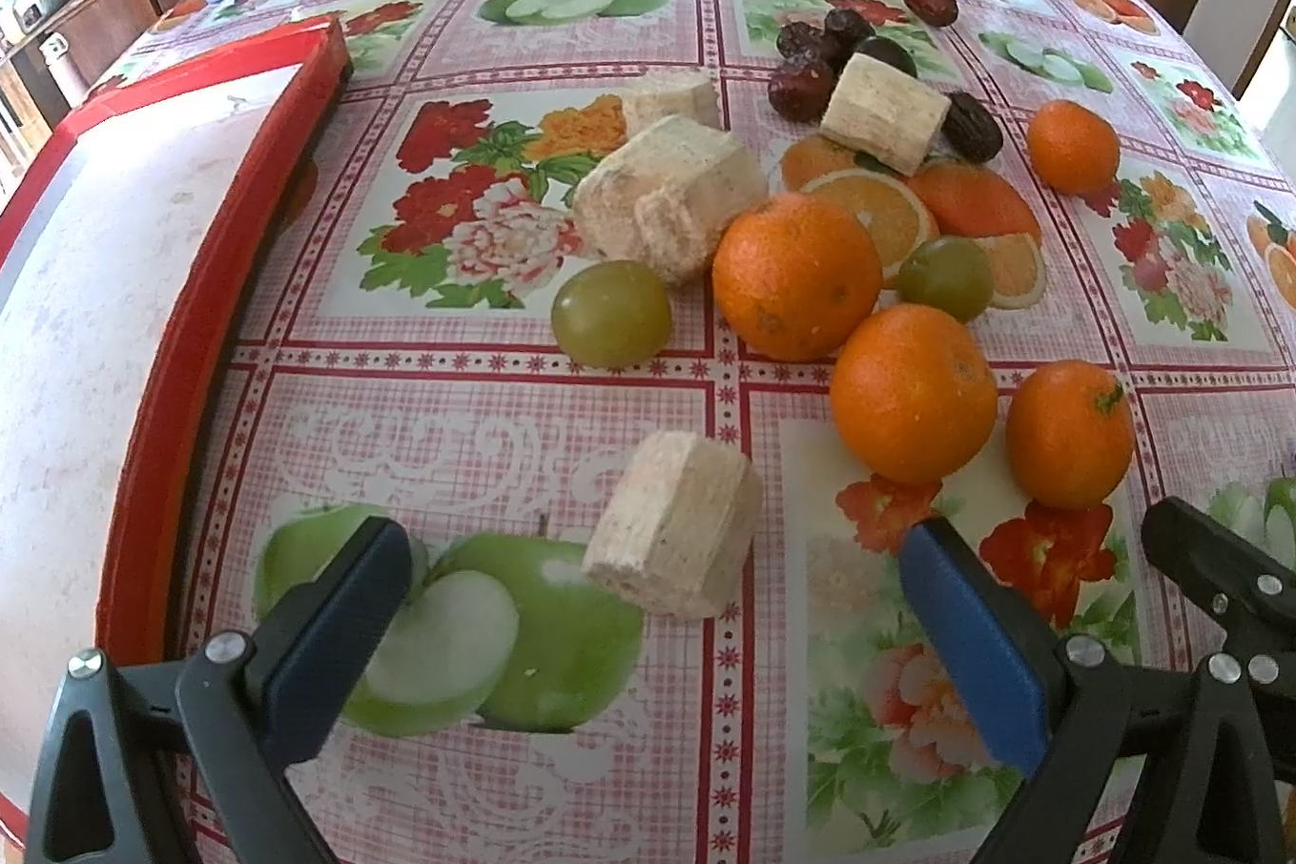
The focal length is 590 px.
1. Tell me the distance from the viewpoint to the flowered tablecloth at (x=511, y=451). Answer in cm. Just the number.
12.2
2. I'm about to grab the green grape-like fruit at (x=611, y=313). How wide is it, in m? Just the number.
0.025
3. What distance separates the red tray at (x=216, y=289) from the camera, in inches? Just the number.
4.7
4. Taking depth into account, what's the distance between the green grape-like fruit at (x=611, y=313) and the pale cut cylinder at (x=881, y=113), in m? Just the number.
0.103
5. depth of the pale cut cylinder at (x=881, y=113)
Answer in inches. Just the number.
6.0
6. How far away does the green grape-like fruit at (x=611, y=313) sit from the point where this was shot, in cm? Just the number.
11.9
